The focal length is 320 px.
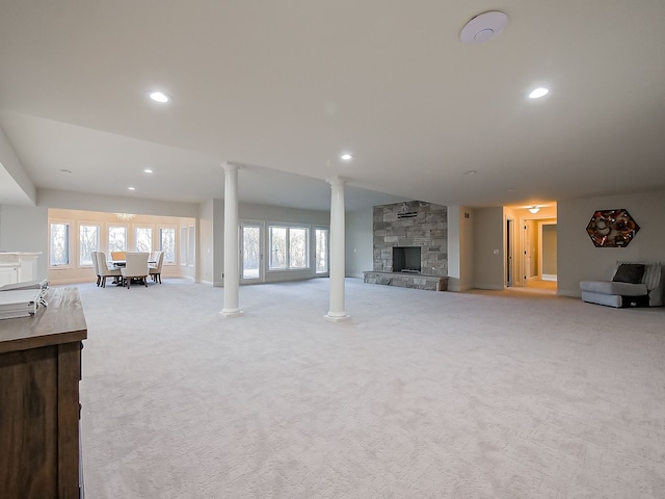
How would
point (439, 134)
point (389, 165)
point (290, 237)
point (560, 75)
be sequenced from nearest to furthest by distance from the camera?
point (560, 75) → point (439, 134) → point (389, 165) → point (290, 237)

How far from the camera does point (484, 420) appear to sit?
208cm

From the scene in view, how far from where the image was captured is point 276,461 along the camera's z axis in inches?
66.2

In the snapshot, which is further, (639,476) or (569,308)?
(569,308)

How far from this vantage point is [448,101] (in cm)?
252

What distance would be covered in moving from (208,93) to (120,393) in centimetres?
237

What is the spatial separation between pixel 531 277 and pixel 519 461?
11629 millimetres

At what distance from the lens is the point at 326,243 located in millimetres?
12273

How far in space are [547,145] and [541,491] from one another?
341cm

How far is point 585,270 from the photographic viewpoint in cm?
748

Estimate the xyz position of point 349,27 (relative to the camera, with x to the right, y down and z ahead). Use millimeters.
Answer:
(90, -1167, 1685)

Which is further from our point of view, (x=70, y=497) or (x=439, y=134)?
(x=439, y=134)

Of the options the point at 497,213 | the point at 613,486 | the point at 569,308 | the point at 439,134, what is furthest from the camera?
the point at 497,213

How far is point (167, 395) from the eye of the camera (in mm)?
2426

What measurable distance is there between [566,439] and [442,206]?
25.7ft

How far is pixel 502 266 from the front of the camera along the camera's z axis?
877 cm

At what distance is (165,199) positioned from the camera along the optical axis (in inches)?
370

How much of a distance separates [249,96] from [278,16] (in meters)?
0.91

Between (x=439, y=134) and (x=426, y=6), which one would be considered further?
(x=439, y=134)

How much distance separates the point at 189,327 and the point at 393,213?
7.45m

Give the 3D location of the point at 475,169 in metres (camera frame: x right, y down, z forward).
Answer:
(2.11, -1.18, 4.73)

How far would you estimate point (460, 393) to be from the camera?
2463 mm

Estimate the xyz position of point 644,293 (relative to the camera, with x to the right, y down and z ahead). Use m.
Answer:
(5.92, 0.84, 6.07)
